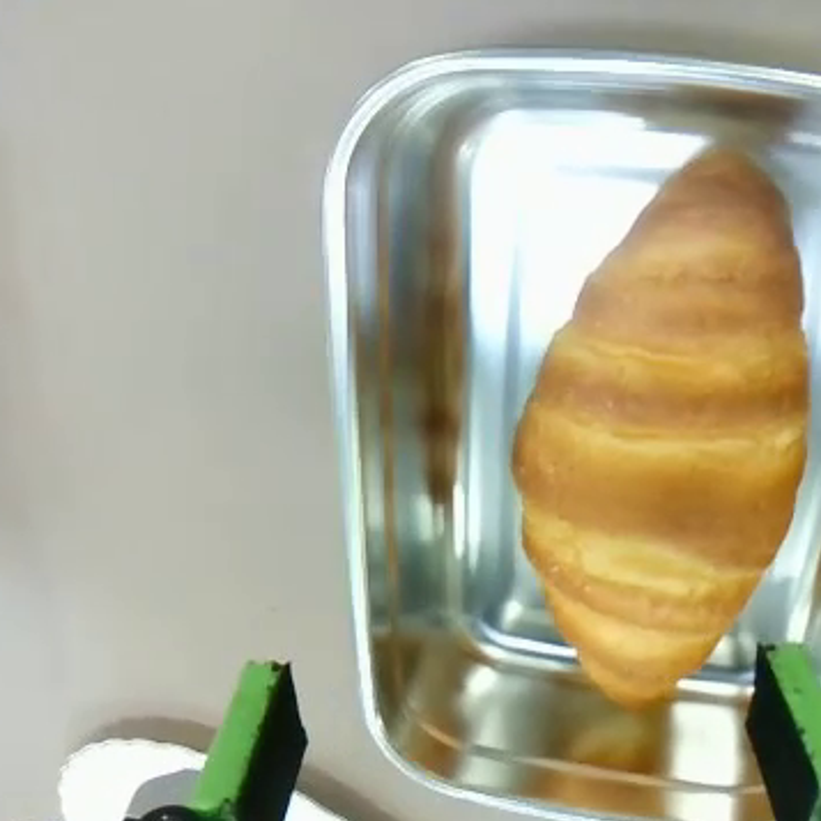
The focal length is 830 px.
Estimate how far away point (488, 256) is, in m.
0.20
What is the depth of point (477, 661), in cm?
25.2
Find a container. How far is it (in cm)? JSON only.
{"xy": [396, 362], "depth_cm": 18.9}
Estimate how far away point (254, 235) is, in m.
0.22
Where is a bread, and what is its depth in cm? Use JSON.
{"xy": [668, 421], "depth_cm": 16.7}
